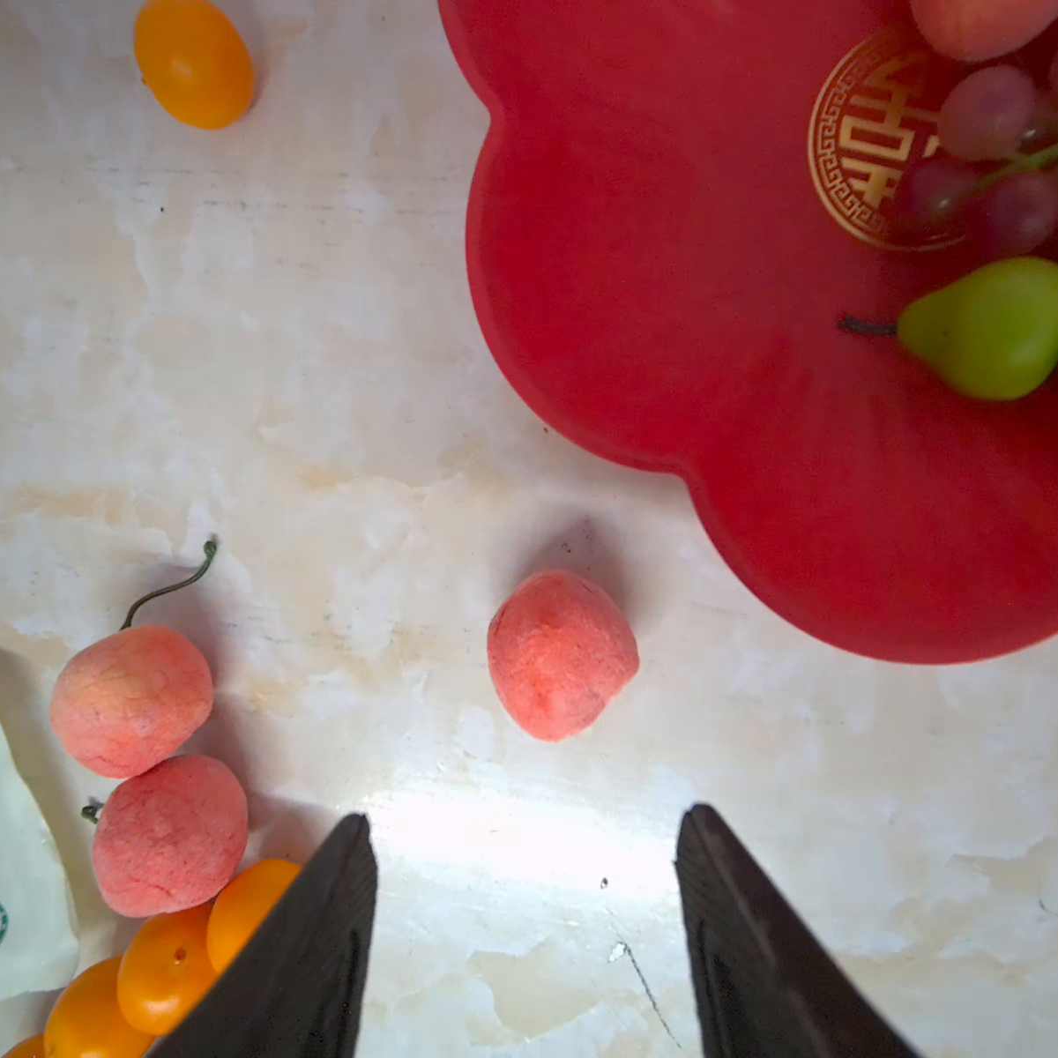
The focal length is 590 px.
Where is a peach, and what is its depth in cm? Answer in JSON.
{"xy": [563, 644], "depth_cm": 15.0}
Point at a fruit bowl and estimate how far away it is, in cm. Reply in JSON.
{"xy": [704, 141], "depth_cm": 17.4}
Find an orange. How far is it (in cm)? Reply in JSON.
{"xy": [188, 46], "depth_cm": 17.1}
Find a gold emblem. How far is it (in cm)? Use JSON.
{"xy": [887, 85], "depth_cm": 16.6}
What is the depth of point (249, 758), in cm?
20.5
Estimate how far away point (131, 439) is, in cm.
20.8
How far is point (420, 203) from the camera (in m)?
0.190
